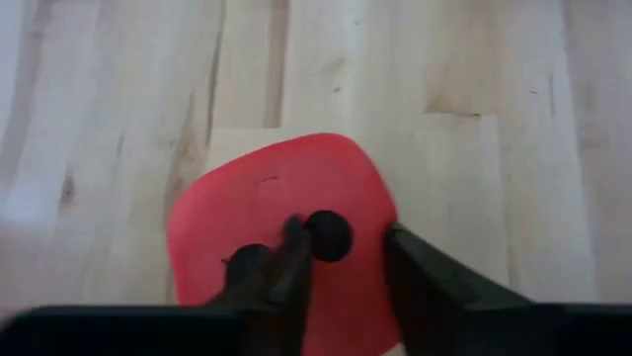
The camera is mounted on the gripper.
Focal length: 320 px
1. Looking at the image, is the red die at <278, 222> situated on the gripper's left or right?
Left
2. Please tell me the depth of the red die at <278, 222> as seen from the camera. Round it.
About 11 centimeters
